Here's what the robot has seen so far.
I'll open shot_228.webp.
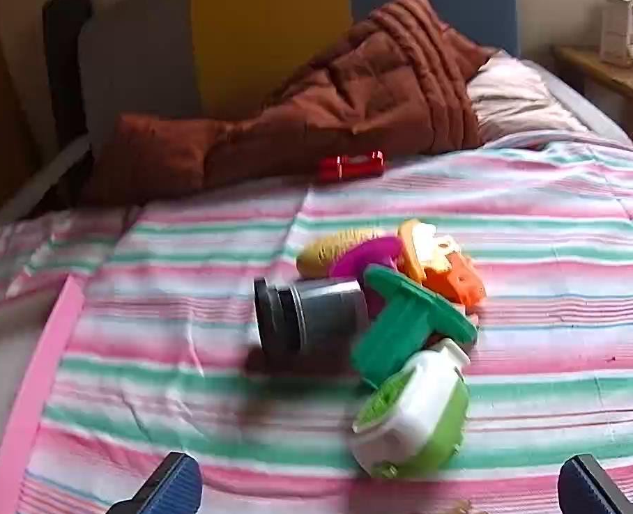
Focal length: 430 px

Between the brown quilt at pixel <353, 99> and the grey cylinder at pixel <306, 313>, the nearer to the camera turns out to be the grey cylinder.
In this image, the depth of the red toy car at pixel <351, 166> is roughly 442 mm.
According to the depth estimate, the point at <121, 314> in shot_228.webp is 337 mm from the camera.
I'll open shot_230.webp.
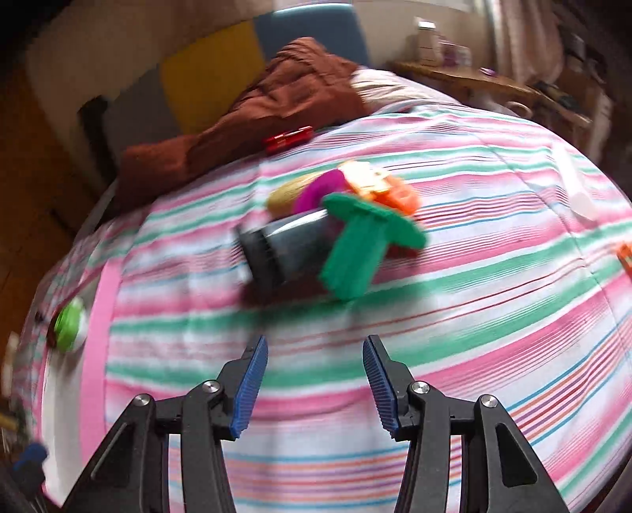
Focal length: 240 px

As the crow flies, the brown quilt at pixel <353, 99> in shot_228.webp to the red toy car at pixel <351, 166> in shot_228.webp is 113 mm.
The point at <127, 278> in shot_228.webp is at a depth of 378 mm.
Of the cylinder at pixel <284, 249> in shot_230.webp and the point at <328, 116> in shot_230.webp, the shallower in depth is the cylinder at pixel <284, 249> in shot_230.webp.
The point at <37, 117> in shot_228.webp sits 1318 mm from the camera.
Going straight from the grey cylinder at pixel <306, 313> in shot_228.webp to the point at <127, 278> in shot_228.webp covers 218 mm.
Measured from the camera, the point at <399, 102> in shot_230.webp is 357 mm away.
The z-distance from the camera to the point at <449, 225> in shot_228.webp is 363 mm.
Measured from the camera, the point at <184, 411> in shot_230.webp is 60 mm away.
